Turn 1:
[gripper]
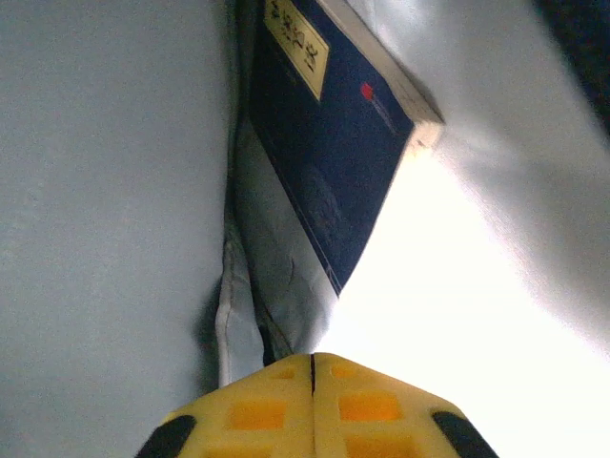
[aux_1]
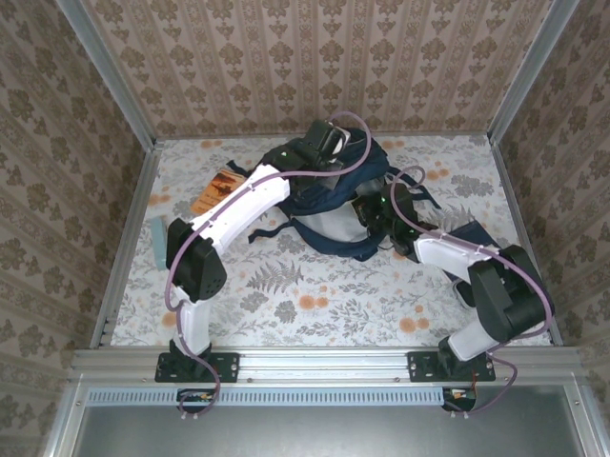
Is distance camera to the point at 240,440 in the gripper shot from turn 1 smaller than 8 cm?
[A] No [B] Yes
B

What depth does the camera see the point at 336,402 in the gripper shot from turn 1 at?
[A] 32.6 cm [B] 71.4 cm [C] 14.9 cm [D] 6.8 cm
D

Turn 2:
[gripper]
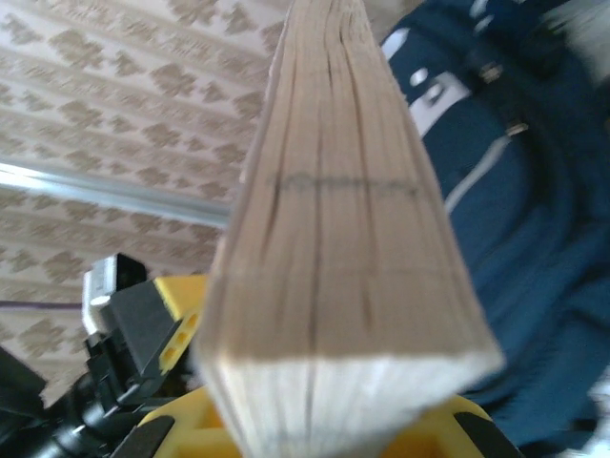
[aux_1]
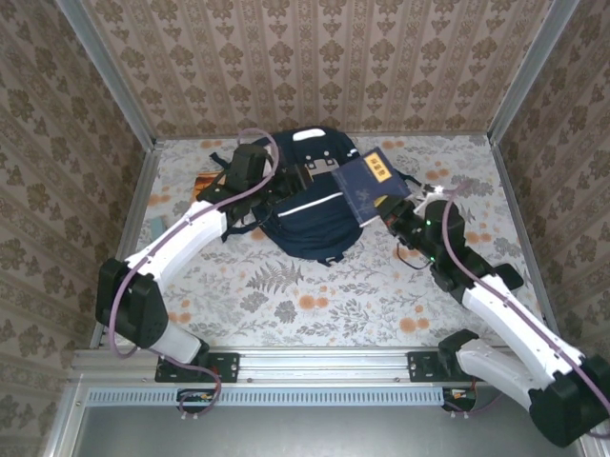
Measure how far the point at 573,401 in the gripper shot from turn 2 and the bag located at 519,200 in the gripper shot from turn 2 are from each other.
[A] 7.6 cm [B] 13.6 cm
B

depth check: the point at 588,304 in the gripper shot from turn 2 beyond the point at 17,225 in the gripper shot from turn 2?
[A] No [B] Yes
A

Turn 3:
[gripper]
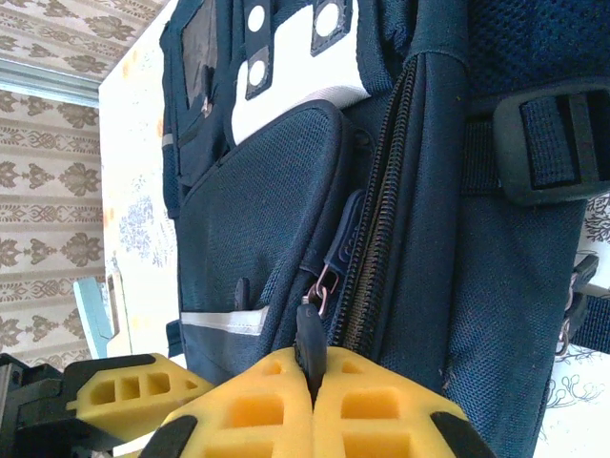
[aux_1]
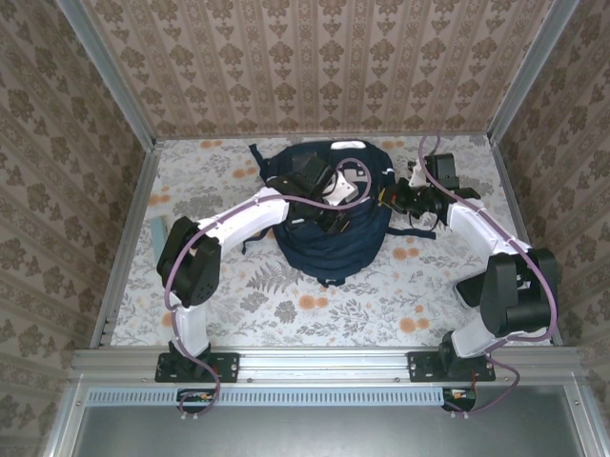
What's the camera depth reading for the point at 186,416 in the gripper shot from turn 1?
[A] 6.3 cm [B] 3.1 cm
A

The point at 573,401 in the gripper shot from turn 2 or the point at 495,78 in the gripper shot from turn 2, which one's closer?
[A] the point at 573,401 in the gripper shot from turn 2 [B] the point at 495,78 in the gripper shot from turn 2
A

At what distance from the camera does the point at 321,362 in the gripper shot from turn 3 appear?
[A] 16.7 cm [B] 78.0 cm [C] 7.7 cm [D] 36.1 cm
C

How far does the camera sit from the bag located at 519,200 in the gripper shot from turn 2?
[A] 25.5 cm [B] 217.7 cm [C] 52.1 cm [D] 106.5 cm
A

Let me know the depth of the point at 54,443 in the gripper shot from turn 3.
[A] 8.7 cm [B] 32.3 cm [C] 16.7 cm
C

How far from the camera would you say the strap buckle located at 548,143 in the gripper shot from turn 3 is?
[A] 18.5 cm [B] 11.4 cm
B

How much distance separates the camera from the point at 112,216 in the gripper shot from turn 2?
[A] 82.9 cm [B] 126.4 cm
A

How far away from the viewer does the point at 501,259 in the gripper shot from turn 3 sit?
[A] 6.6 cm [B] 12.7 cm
B

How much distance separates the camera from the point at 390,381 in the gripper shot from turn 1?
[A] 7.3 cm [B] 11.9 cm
A

